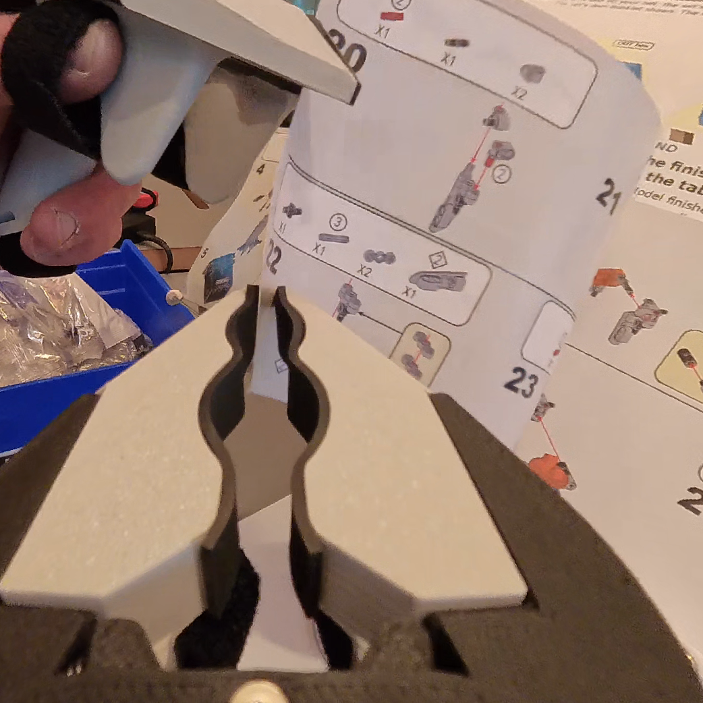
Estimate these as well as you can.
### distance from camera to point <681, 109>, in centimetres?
Approximately 23.9 cm.

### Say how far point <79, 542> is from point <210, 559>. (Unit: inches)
Approximately 0.7 in.

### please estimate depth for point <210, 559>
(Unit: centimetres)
Approximately 6.8 cm.

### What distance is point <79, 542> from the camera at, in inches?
Approximately 2.5 in.

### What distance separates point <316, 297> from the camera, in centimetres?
Approximately 14.6 cm.

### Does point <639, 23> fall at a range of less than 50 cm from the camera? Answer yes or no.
Yes.

